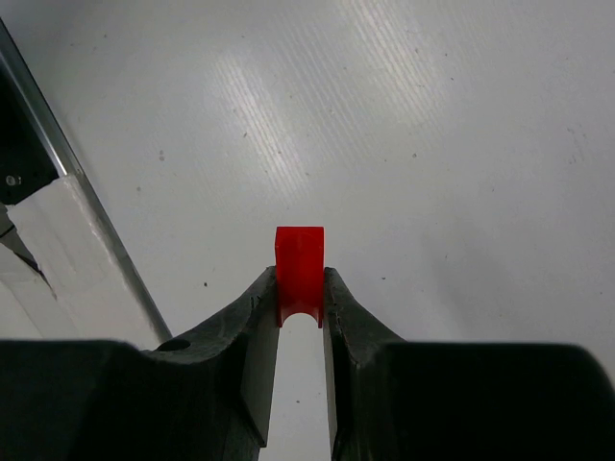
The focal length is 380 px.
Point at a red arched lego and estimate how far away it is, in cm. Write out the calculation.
Location: (300, 245)
Edge pixels: (276, 277), (323, 277)
Size in the image = 323 − 276 = 47 px
True size ≈ 1.6 cm
Depth = focal length × true size / size in the image = 380 × 1.6 / 47 = 12.9 cm
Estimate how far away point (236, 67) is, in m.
0.314
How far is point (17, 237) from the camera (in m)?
0.390
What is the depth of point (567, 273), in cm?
28.4
